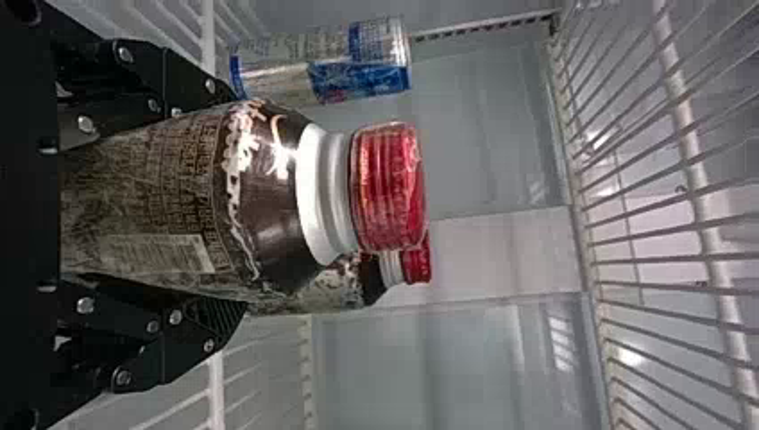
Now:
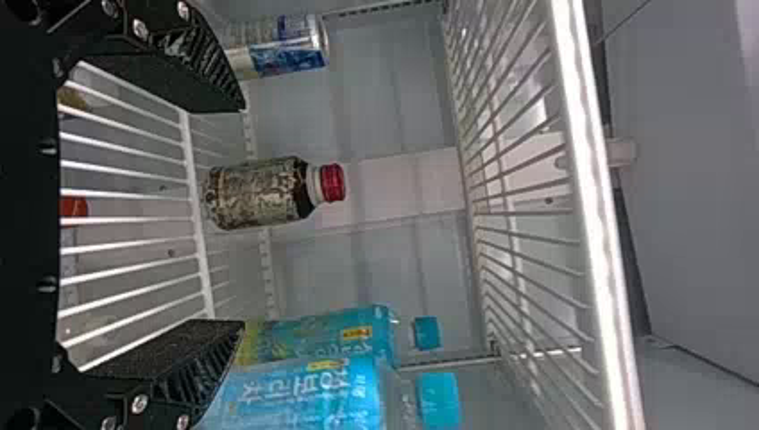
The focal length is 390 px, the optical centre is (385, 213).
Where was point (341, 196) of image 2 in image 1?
[427, 276]
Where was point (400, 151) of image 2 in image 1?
[488, 209]
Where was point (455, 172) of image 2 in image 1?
[567, 241]
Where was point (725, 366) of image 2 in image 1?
out of view
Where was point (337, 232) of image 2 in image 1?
[401, 313]
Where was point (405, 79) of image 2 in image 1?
[495, 119]
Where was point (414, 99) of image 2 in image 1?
[507, 143]
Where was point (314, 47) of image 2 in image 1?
[397, 62]
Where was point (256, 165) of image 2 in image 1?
hidden
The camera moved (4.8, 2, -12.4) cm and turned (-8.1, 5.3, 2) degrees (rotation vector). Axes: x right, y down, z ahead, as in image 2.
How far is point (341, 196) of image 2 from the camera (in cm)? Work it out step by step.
In image 1: (427, 276)
Lens distortion: small
Without the rotation = (427, 276) rotated by (8.1, -5.3, -2) degrees = (392, 219)
Disparity in x = 392 − 341 = 51 px
Pixels from centre = 392 − 385 = 7 px
Depth = (focal length × move right − pixels from centre × move ahead) / disparity = (390 × 4.8 − 7 × (-12.4)) / 51 = (1872 − (-86.8)) / 51 = 1958.8 / 51 = 38.4 cm
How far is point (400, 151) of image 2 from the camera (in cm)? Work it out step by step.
In image 1: (488, 209)
Lens distortion: small
Without the rotation = (488, 209) rotated by (8.1, -5.3, -2) degrees = (450, 151)
Disparity in x = 450 − 400 = 50 px
Pixels from centre = 450 − 385 = 65 px
Depth = (focal length × move right − pixels from centre × move ahead) / disparity = (390 × 4.8 − 65 × (-12.4)) / 50 = (1872 − (-806)) / 50 = 2678 / 50 = 53.6 cm
